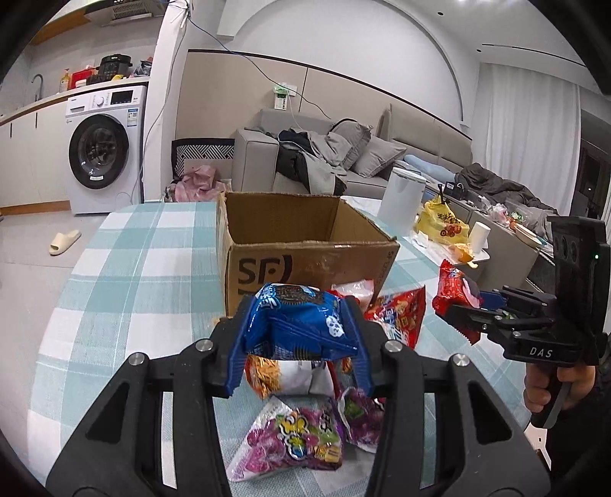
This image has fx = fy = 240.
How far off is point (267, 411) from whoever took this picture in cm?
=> 18.9
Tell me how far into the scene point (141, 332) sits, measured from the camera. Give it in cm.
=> 24.1
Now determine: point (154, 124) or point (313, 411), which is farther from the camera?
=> point (154, 124)
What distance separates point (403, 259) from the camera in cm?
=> 56.4
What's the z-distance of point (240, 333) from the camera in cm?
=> 8.5
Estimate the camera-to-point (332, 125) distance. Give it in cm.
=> 240.2
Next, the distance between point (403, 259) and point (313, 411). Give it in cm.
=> 48.5
